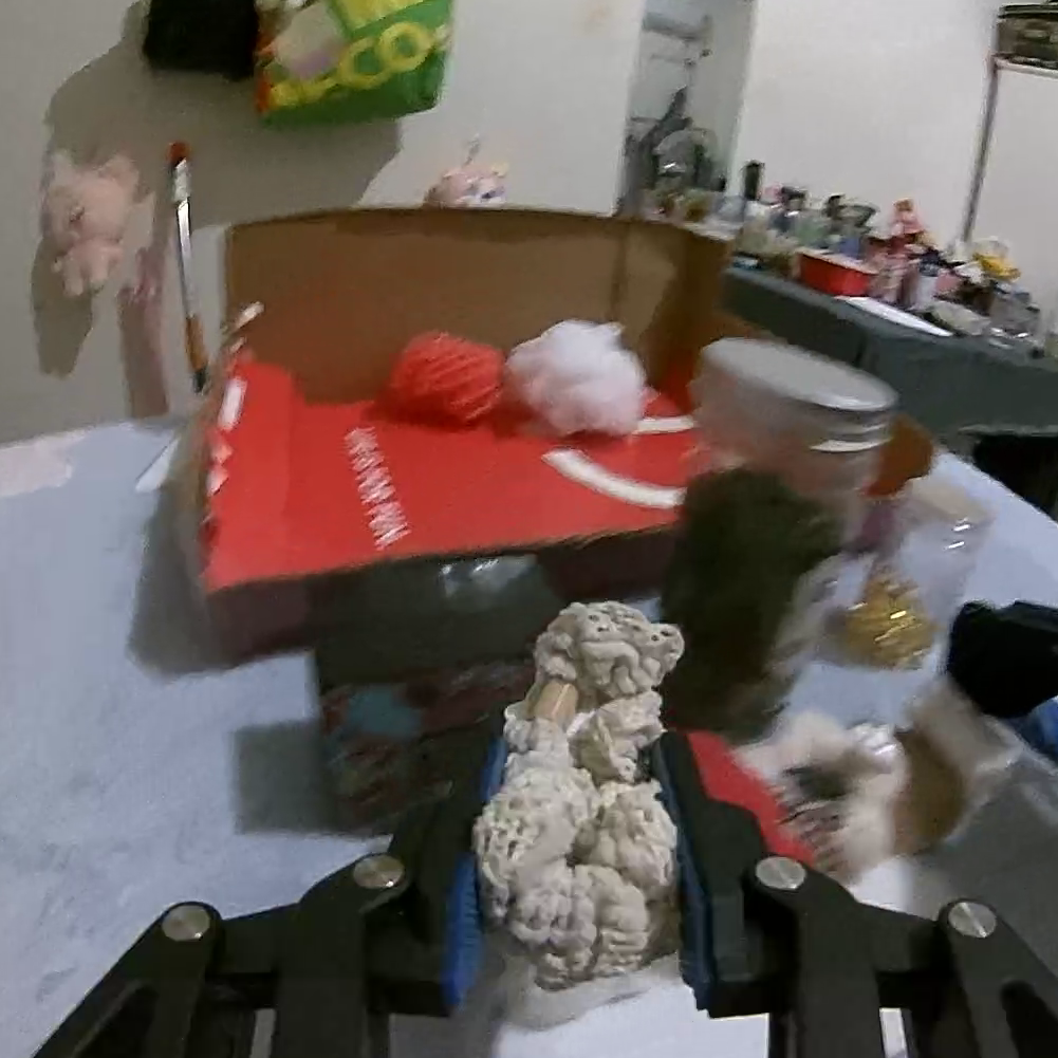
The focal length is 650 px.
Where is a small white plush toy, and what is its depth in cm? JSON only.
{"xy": [572, 376], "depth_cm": 38.0}
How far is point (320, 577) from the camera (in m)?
0.209
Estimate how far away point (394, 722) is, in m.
0.152
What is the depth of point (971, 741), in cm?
19.1
